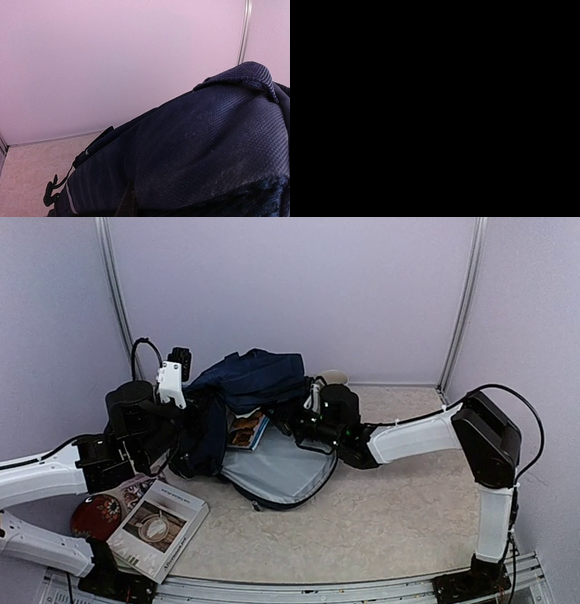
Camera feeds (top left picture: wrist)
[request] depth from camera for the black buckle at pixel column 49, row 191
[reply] 0.34 m
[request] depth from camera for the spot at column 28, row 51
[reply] 0.38 m
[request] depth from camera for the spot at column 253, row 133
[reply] 0.06 m
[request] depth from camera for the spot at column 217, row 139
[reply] 0.07 m
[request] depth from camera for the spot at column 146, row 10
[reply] 0.47 m
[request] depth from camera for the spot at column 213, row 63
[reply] 0.69 m
